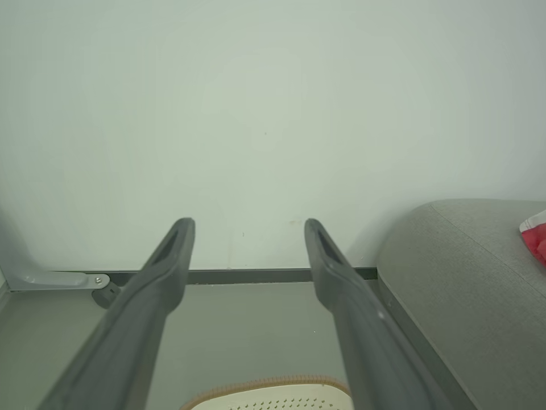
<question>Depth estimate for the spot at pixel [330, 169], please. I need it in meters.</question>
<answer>0.627 m</answer>
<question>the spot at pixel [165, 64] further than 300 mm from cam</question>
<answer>yes</answer>
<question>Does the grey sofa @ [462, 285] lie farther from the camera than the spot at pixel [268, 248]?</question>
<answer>no</answer>
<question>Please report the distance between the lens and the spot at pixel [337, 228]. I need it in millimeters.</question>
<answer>733 mm</answer>
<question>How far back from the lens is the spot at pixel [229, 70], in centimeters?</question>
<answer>46.5 cm</answer>
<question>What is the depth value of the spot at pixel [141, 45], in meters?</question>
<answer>0.412 m</answer>
